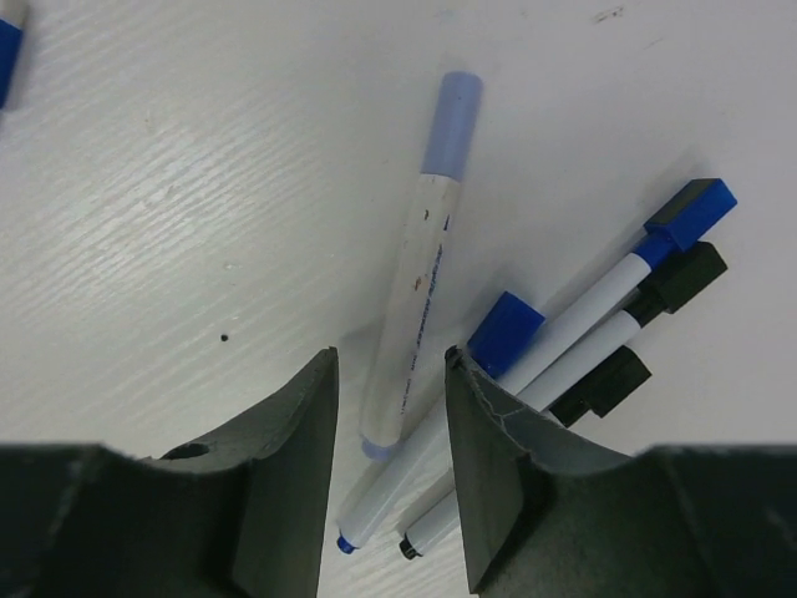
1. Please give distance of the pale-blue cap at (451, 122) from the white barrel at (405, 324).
6.4 centimeters
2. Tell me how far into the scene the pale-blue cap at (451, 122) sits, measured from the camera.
14.6 centimeters
